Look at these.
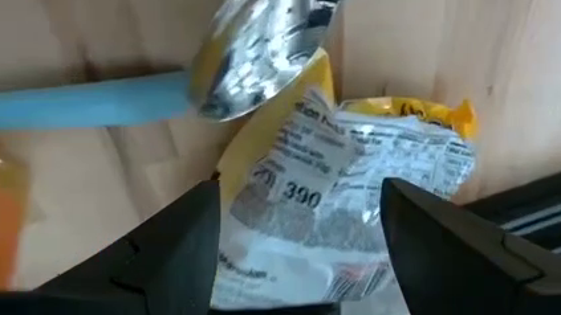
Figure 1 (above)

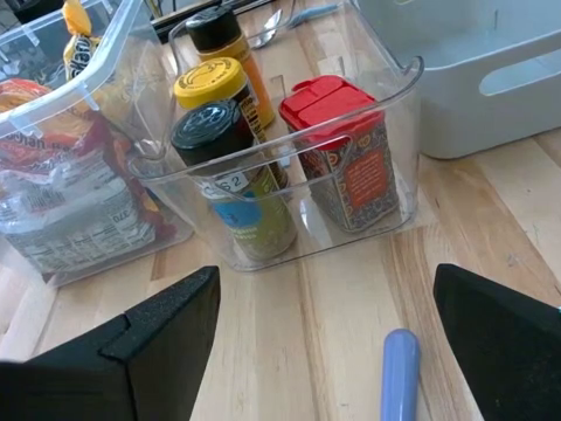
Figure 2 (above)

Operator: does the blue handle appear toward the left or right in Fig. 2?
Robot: right
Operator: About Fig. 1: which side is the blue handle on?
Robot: left
